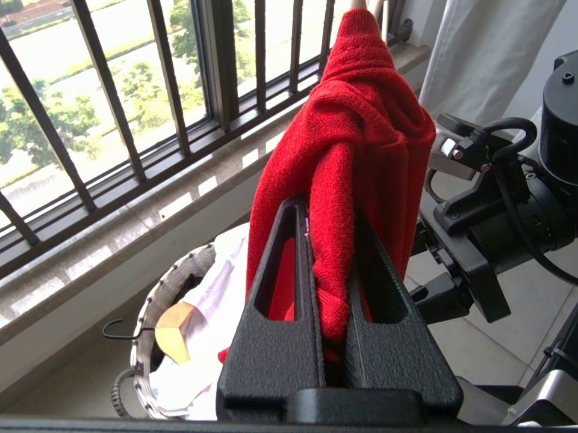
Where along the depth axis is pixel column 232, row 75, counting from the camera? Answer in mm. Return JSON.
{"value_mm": 967}
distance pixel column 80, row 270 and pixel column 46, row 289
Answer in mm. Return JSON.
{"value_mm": 73}
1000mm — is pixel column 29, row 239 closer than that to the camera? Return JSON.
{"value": true}
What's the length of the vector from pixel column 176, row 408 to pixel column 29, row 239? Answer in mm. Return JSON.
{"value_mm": 454}
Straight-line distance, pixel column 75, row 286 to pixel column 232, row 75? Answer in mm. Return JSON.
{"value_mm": 606}
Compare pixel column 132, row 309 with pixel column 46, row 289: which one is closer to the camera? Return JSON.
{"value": "pixel column 46, row 289"}
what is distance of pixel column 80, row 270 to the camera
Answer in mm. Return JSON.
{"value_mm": 819}
